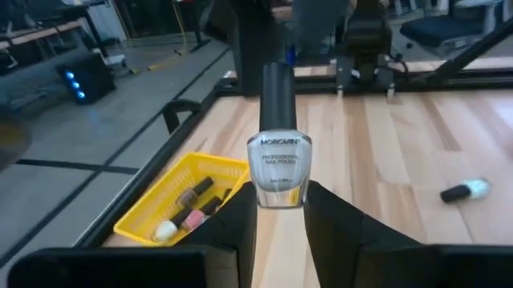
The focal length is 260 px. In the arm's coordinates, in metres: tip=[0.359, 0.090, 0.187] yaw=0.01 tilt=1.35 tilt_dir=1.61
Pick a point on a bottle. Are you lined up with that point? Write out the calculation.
Bottle: at (278, 164)
Where the gripper would land if it went straight down: (282, 191)
Offset right in the picture ≈ 0.000 m
Offset up in the picture ≈ -0.003 m
Picture right, in the arm's axes = (cos(yaw), sin(yaw)) = (cos(0.01), sin(0.01)) = (1.000, 0.010)
Picture up, in the arm's axes = (-sin(yaw), cos(yaw)) = (-0.010, 1.000)
Move = offset right × picture right + offset up × picture up = 0.000 × (1.000, 0.010) + (-0.003) × (-0.010, 1.000) = (0.000, -0.003) m
Goal = tip + move = (0.359, 0.090) + (0.000, -0.003) = (0.359, 0.087) m
Distance to move = √(0.000² + (-0.003)²) = 0.003 m
Lined up (within 0.02 m)? 0.003 < 0.02, so yes
